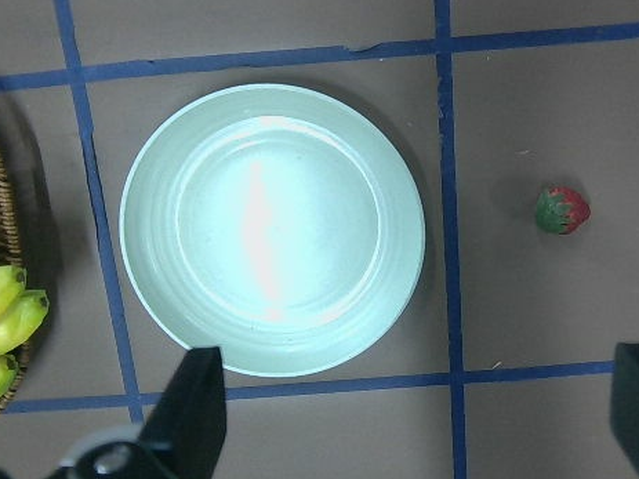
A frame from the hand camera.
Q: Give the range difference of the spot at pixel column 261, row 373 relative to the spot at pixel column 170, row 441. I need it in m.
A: Roughly 0.338 m.
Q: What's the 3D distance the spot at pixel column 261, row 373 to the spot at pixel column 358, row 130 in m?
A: Roughly 0.178 m.
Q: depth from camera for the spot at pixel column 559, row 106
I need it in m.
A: Roughly 0.408 m.
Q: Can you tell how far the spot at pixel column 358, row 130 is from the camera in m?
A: Roughly 0.404 m.
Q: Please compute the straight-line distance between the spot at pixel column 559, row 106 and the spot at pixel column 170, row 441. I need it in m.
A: Roughly 0.367 m.
